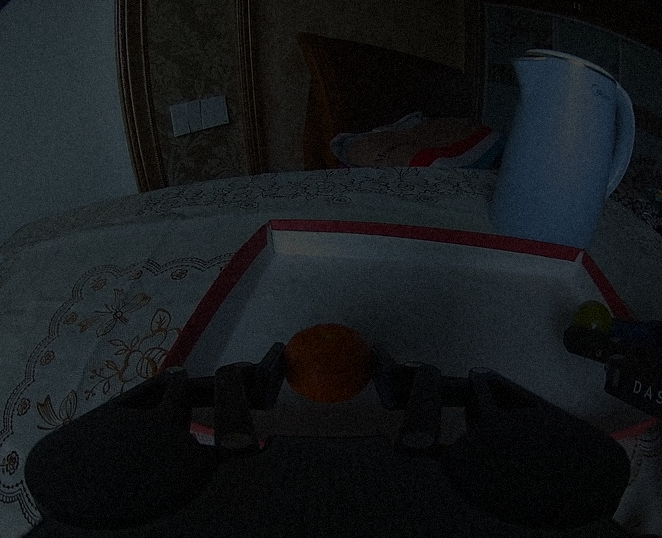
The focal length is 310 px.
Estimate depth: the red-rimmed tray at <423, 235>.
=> 0.259 metres
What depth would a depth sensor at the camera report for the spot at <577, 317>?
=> 0.170 metres
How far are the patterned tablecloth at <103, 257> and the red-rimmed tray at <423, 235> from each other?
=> 0.357 metres
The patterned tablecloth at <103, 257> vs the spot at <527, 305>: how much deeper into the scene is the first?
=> 0.086 metres
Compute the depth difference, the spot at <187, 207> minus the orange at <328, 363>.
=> 0.272 metres
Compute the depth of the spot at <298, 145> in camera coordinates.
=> 1.108 metres
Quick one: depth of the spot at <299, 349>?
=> 0.135 metres
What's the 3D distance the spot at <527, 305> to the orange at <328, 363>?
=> 0.189 metres
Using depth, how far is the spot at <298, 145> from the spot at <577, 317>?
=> 1.114 metres
